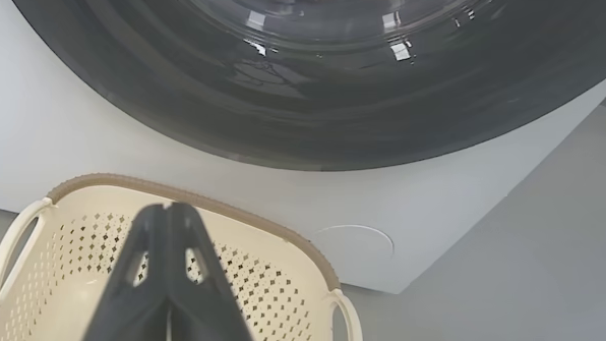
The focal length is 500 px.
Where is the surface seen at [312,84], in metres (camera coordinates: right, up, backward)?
(0.008, 0.065, -0.384)

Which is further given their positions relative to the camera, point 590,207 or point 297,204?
point 590,207

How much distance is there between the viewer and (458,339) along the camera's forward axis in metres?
0.669

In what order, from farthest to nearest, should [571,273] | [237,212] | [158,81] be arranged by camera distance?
1. [571,273]
2. [237,212]
3. [158,81]

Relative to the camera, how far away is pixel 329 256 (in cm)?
59.1

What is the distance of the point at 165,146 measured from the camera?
448 millimetres

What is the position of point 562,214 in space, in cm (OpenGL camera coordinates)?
(42.7, -7.0, -94.9)

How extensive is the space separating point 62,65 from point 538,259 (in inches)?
29.20

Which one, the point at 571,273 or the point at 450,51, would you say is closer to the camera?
the point at 450,51

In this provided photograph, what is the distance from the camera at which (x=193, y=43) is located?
13.78 inches

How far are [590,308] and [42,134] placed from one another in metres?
0.771

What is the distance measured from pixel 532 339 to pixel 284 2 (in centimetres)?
55.2

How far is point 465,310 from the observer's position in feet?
2.318

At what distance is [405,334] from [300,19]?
411 mm

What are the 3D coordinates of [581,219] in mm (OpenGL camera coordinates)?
(458, -78, -957)

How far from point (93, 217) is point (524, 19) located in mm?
394

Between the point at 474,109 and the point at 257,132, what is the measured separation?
15.8 cm

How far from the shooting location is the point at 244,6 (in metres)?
0.383

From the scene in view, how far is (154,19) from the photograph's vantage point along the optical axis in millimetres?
332

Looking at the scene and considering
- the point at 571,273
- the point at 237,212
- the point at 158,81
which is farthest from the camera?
the point at 571,273

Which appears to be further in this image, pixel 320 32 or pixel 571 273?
pixel 571 273

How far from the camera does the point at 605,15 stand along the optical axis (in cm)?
34.8

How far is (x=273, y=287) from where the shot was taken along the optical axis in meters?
0.527
